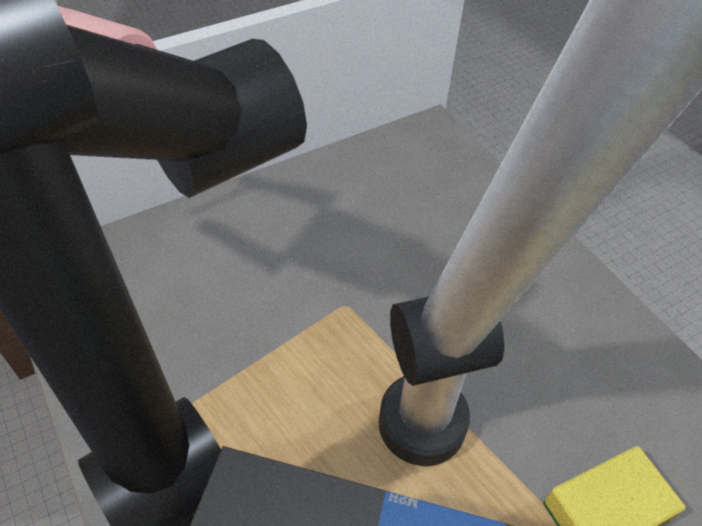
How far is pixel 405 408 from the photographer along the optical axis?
2.096 feet

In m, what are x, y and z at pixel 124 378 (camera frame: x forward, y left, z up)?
(0.345, 0.117, -0.060)

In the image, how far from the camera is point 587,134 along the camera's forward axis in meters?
0.267

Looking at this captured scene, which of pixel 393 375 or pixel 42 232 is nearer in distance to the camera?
pixel 42 232

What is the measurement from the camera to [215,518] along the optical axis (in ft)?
1.202

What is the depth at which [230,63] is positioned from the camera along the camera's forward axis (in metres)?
0.387

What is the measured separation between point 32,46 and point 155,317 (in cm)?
57.8

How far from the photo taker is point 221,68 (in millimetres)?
383

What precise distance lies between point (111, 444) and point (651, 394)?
584mm

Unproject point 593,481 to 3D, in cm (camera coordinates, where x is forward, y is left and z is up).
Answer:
(62.7, -22.7, -20.5)

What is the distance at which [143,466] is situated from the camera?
1.300 feet

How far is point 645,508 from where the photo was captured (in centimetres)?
61.2

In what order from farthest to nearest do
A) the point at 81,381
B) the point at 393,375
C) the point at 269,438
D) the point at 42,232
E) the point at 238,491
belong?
the point at 393,375 > the point at 269,438 > the point at 238,491 > the point at 81,381 > the point at 42,232

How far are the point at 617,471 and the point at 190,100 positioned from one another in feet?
1.729

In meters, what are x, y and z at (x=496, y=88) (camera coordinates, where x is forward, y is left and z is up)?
(2.438, -0.530, 0.635)

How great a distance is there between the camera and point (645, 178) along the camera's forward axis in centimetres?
216.5

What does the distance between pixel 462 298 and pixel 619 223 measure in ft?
5.818

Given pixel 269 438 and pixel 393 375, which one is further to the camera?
pixel 393 375

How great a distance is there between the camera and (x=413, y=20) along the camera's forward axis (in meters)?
0.885

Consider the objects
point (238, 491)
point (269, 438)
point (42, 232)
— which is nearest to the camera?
point (42, 232)

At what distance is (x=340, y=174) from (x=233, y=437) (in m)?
0.405

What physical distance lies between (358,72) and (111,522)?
662 millimetres

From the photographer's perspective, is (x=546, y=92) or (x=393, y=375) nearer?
(x=546, y=92)
